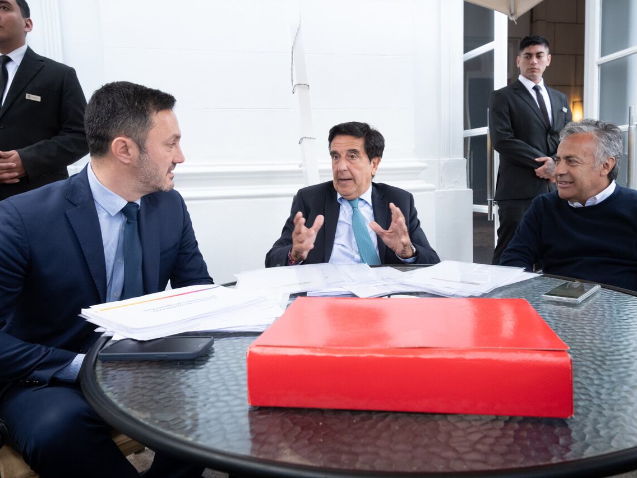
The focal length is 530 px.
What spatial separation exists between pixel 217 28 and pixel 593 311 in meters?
2.67

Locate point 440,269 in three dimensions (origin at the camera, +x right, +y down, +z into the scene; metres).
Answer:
(0.37, 0.09, 1.58)

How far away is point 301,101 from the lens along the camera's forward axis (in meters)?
2.61

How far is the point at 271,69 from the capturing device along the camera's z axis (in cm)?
321

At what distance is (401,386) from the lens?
0.63 meters

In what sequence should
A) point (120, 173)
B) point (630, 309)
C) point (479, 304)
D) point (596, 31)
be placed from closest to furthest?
point (479, 304), point (630, 309), point (120, 173), point (596, 31)

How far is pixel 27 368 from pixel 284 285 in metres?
0.61

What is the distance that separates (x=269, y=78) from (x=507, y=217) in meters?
1.77

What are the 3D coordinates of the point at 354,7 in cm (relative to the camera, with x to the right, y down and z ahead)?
(23, -145, 331)

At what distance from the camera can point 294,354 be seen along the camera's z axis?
0.64 m

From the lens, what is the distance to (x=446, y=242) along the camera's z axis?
13.1ft

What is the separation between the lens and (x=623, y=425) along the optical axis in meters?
0.64

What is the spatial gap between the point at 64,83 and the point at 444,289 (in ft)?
6.75

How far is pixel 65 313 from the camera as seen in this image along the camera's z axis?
1.37 m

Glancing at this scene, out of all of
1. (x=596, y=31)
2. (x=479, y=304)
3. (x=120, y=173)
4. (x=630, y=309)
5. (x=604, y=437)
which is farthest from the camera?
(x=596, y=31)

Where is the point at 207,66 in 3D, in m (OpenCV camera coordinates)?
(-0.65, -1.01, 3.11)

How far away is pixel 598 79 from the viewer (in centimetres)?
385

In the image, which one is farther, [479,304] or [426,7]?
[426,7]

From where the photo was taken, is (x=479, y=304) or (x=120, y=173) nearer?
(x=479, y=304)

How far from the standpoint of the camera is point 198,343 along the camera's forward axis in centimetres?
93

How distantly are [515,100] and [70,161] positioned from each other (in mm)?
2643

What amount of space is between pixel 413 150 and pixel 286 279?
7.43ft

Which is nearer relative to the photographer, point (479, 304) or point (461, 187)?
point (479, 304)
